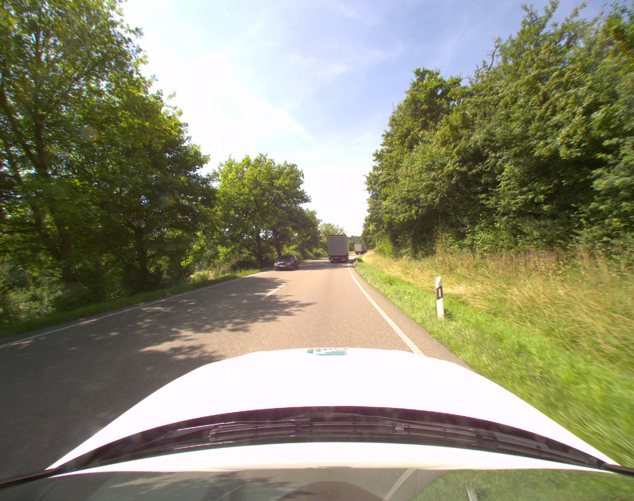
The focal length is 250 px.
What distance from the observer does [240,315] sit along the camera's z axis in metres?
6.44

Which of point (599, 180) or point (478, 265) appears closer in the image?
point (599, 180)

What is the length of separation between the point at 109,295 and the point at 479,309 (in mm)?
13920

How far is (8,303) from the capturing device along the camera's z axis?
73.1 feet

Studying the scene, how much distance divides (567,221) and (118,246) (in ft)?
54.5

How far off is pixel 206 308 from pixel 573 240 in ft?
34.2

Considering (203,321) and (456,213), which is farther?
(456,213)

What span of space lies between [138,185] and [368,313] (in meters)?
8.38

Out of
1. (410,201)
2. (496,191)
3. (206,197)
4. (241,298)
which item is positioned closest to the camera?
(241,298)

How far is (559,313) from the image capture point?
4.32m

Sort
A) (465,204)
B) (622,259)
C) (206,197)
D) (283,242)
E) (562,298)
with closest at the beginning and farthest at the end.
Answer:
(562,298) < (622,259) < (465,204) < (206,197) < (283,242)

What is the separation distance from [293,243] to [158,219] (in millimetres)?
38374

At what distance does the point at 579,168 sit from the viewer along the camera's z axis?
21.4 feet

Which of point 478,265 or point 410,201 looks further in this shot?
point 410,201

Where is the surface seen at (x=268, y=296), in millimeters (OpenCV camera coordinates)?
(-1762, 1642, 9221)

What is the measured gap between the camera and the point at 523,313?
5079mm

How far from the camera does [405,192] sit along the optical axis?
1667 cm

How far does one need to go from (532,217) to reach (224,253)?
75.3 feet

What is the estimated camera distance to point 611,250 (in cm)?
583

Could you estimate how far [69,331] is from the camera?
18.3ft

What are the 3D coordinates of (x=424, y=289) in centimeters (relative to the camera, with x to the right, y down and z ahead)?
(421, 150, 987)

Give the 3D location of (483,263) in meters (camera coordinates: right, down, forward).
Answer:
(6.94, 0.53, 10.42)

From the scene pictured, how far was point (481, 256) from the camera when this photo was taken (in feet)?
35.5
